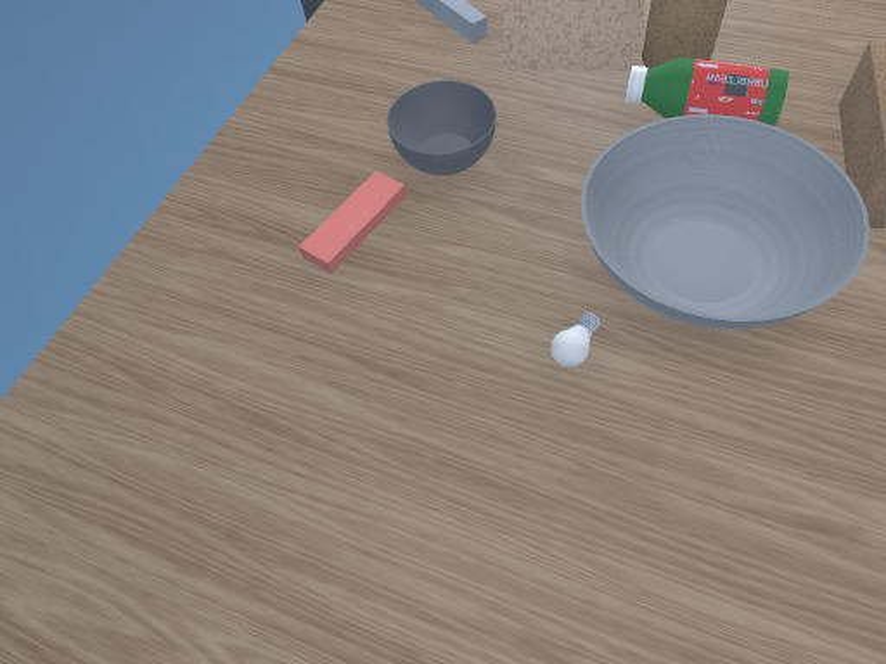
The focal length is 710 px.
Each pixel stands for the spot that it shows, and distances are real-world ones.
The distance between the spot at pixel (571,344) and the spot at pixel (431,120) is 268 mm.
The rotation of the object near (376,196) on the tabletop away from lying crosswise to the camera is 54°.
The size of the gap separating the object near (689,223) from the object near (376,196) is 157 mm.
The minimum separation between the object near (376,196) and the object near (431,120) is 17 mm.
